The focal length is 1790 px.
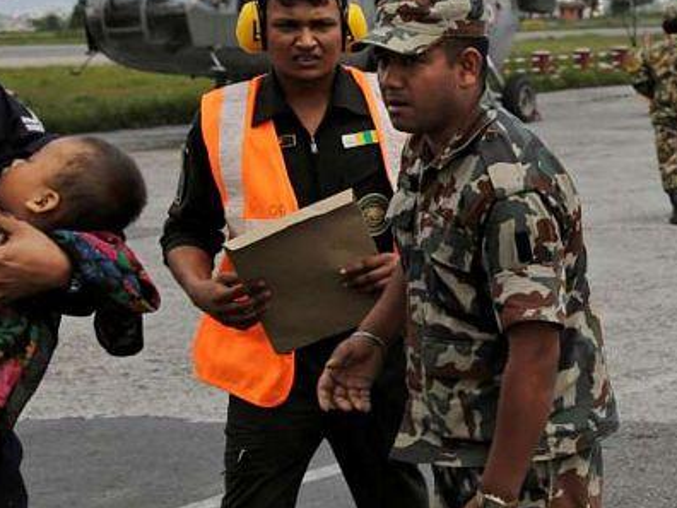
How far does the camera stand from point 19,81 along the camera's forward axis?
139ft

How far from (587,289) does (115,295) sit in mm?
1068

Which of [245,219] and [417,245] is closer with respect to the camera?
[417,245]

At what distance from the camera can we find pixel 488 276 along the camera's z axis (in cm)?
361

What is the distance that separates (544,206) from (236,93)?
141cm

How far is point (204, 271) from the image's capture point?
4742 mm

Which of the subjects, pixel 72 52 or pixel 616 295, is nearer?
pixel 616 295

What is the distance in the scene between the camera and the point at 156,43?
23.9m

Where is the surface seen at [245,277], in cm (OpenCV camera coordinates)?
(-23, 6, 444)

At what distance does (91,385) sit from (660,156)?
7820 millimetres

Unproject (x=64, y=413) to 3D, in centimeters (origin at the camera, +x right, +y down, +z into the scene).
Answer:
(-143, 83, 943)

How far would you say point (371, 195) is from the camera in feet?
15.3

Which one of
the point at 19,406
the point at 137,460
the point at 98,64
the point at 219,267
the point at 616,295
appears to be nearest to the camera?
the point at 19,406

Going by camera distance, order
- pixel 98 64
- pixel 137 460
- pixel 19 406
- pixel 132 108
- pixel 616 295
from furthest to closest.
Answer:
pixel 98 64 → pixel 132 108 → pixel 616 295 → pixel 137 460 → pixel 19 406

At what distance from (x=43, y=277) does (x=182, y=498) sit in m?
4.37

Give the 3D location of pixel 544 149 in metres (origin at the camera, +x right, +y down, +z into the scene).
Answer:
(0.43, -0.22, 3.71)

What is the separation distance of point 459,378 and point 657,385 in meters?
5.61

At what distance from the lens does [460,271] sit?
3.69 m

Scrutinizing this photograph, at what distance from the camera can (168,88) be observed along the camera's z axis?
39.4 m

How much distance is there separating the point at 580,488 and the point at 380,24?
106cm

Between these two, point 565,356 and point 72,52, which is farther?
point 72,52

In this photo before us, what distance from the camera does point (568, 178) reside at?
12.3ft

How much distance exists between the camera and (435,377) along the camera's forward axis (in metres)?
3.81
